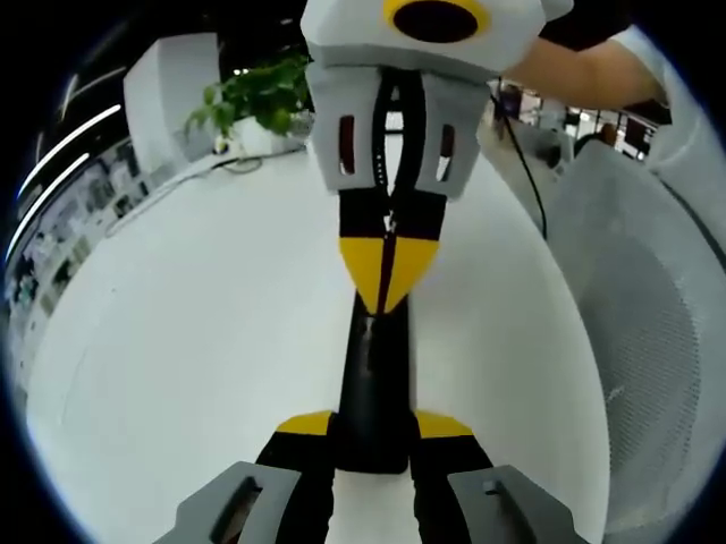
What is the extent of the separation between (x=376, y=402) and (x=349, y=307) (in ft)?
0.259

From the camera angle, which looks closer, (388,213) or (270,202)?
(388,213)

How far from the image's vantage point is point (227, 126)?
424 millimetres

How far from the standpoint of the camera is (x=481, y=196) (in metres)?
0.311

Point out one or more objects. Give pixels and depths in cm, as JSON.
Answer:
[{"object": "potted plant", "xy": [255, 100], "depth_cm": 36.7}]

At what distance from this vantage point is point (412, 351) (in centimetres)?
15.3

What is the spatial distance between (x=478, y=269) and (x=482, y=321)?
0.058 meters

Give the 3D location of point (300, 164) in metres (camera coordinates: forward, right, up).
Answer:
(0.435, -0.155, 0.257)

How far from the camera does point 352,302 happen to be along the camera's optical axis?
0.183 meters

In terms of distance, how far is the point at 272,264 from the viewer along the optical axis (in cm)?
21.7

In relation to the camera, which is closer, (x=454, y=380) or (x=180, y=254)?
(x=454, y=380)

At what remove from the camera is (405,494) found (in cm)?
9.2

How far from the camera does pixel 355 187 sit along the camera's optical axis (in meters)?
0.097

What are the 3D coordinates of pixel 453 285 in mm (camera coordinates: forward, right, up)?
(192, 65, 3)

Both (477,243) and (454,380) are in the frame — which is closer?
(454,380)

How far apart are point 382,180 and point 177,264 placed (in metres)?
0.288

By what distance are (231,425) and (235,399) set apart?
19mm

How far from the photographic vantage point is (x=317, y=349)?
15.6cm
